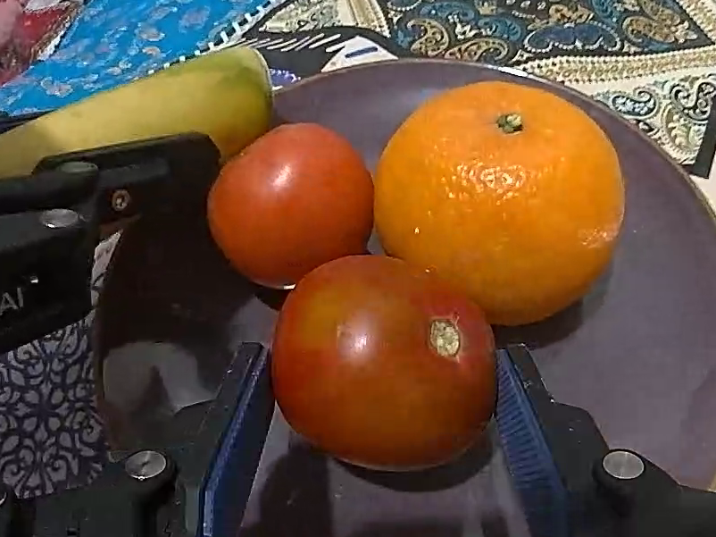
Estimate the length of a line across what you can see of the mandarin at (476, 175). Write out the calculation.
True size ≈ 6.4 cm
Endpoints: (401, 125), (608, 264)
Size in the image = √((608 − 401)² + (264 − 125)²) = 249 px
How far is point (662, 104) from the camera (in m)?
0.20
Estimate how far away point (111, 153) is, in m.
0.12
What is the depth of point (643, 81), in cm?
21.0
